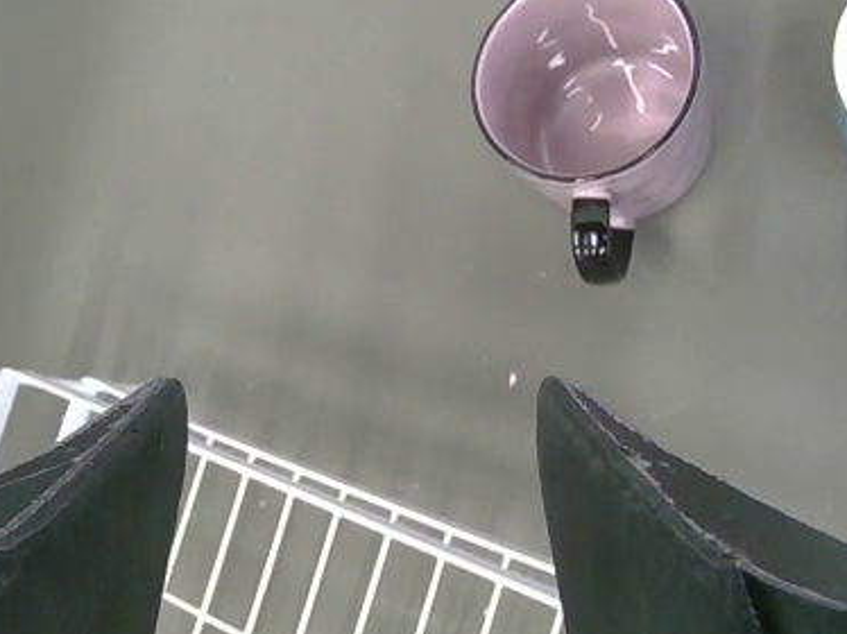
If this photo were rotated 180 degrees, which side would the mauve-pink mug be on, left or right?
left
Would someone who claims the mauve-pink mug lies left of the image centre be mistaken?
yes
